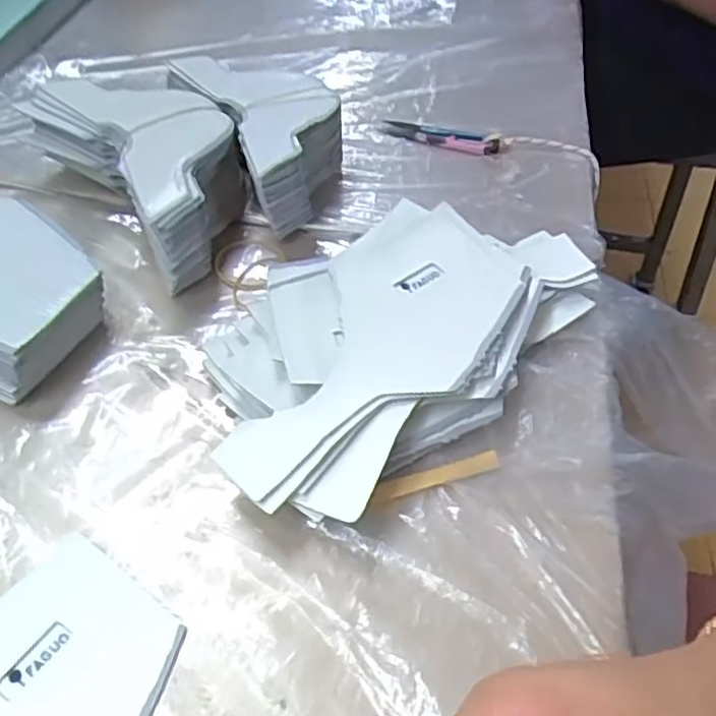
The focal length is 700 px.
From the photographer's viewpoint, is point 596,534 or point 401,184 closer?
point 596,534

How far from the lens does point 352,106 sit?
0.61 meters

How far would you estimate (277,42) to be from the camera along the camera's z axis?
0.69m

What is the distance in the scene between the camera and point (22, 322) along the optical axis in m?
0.38

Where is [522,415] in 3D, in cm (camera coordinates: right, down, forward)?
(9.4, 3.3, 39.6)

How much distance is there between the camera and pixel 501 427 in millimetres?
390

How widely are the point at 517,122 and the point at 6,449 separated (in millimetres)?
463

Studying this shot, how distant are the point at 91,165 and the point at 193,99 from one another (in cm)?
8.7

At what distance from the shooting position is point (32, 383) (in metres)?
0.39

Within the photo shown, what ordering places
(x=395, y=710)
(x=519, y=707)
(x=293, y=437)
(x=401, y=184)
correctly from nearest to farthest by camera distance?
1. (x=519, y=707)
2. (x=395, y=710)
3. (x=293, y=437)
4. (x=401, y=184)

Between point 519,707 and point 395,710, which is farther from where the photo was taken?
point 395,710

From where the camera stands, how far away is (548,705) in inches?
7.70

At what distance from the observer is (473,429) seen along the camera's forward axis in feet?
1.25

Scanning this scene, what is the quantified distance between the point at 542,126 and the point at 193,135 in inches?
11.68

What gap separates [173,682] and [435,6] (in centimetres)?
69.2

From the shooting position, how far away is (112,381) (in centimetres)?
40.6

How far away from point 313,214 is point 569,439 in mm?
244

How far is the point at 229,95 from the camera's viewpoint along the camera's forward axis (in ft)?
1.69

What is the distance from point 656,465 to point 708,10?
68.9 cm

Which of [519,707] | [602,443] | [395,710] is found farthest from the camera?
[602,443]

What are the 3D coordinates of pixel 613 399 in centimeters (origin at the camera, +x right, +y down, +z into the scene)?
(15.5, 2.5, 42.1)

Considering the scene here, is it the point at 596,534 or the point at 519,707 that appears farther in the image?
the point at 596,534

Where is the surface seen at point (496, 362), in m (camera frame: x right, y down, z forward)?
(0.078, 0.003, 0.388)
